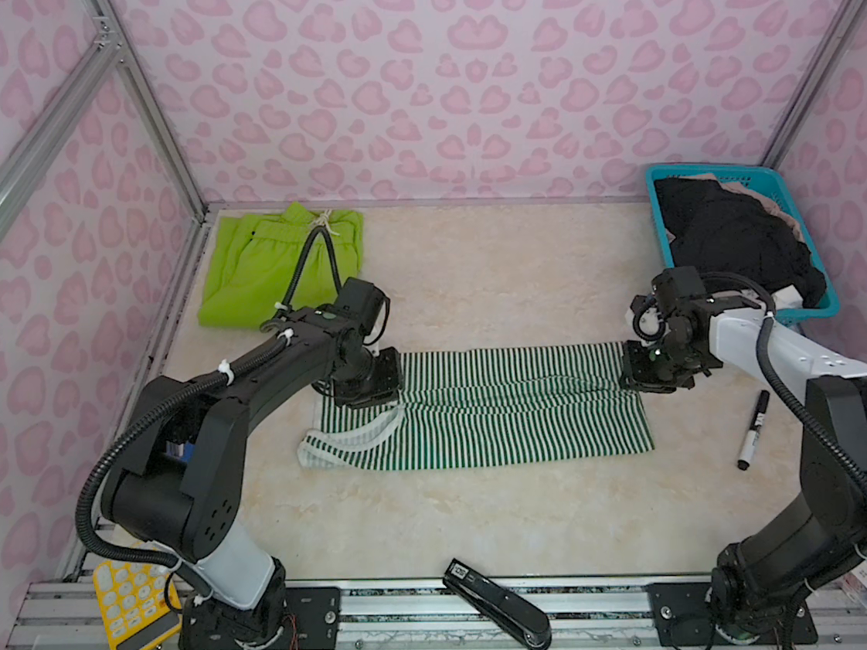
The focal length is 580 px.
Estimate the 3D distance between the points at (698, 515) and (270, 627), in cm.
59.4
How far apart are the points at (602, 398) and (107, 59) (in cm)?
94.1
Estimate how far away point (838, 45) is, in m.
0.963
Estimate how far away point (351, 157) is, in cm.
117.9
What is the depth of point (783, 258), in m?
0.993
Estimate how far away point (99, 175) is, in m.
0.950
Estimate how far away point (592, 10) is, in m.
0.959
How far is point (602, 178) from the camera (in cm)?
123.1
